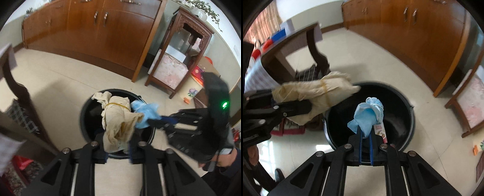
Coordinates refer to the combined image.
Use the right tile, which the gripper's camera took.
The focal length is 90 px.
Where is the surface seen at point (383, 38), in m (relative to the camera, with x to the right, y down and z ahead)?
(0.198, -0.697, 0.798)

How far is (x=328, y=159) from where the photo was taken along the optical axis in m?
0.064

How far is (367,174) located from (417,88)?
0.615 metres

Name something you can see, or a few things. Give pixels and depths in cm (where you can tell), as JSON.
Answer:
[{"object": "black round trash bin", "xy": [401, 108], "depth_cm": 27.0}, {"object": "crumpled blue face mask", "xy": [367, 116], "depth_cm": 10.9}, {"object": "long wooden cabinet", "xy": [416, 30]}, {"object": "small printed wrapper", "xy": [381, 132]}, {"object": "dark wooden table leg", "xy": [313, 50], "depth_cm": 48.0}]

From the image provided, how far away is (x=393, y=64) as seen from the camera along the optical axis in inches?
28.55

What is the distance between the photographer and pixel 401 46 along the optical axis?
624mm

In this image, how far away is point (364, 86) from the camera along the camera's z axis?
0.294 metres

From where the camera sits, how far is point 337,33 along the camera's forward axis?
4.945ft

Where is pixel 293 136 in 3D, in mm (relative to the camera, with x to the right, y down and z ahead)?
(-460, 207, 439)

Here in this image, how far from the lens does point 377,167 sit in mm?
349

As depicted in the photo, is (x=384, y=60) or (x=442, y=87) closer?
(x=442, y=87)

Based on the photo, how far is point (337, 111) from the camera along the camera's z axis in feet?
0.950

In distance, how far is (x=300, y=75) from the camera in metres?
0.540

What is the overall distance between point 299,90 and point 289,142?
1.974 ft

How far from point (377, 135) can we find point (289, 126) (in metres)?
0.514

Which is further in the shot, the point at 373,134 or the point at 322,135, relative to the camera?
the point at 322,135

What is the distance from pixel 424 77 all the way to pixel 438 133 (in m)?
0.412

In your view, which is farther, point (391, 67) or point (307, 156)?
point (391, 67)
